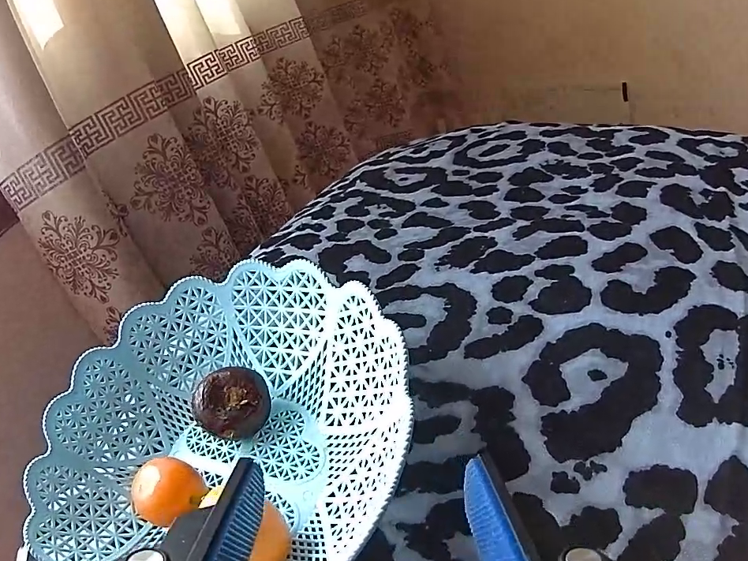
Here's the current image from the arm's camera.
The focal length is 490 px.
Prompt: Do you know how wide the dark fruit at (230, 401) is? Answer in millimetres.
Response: Roughly 43 mm

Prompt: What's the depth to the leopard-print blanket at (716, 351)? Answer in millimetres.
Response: Roughly 198 mm

